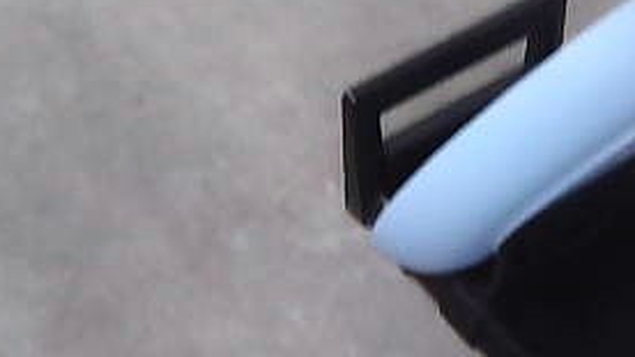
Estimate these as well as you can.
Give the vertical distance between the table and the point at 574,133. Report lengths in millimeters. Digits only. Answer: 155
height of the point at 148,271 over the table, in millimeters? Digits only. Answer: 0
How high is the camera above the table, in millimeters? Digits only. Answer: 406
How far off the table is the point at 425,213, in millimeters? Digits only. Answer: 116
